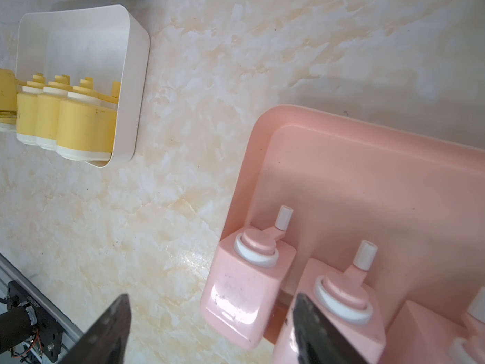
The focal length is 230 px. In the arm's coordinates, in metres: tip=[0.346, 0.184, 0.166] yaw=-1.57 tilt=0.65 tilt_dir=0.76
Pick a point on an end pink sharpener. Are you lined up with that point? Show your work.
End pink sharpener: at (252, 261)
Spot straight below the gripper: (267, 251)
Offset right in the picture: about -0.010 m
Offset up in the picture: about -0.006 m
Picture right, in the arm's axes = (cos(yaw), sin(yaw)) = (cos(-1.57), sin(-1.57)) = (0.001, -1.000)
Picture up, in the arm's axes = (-sin(yaw), cos(yaw)) = (1.000, 0.001)
Move = offset right * picture right + offset up * picture up = -0.010 * (0.001, -1.000) + (-0.006) * (1.000, 0.001) = (-0.006, 0.010) m
New position = tip + move = (0.346, 0.184) + (-0.006, 0.010) = (0.340, 0.194) m
Length of the move = sqrt((-0.006)^2 + 0.010^2) = 0.012 m
Lined up (within 0.02 m)? 0.012 < 0.02, so yes
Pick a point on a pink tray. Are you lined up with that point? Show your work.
Pink tray: at (450, 205)
Spot straight below the gripper: (267, 251)
Offset right in the picture: about 0.119 m
Offset up in the picture: about 0.033 m
Picture right, in the arm's axes = (cos(yaw), sin(yaw)) = (cos(-1.57), sin(-1.57)) = (0.001, -1.000)
Picture up, in the arm's axes = (-sin(yaw), cos(yaw)) = (1.000, 0.001)
Move = offset right * picture right + offset up * picture up = 0.119 * (0.001, -1.000) + 0.033 * (1.000, 0.001) = (0.033, -0.119) m
New position = tip + move = (0.346, 0.184) + (0.033, -0.119) = (0.379, 0.065) m
Length of the move = sqrt(0.033^2 + (-0.119)^2) = 0.123 m
Lined up (within 0.02 m)? 0.123 >= 0.02, so no
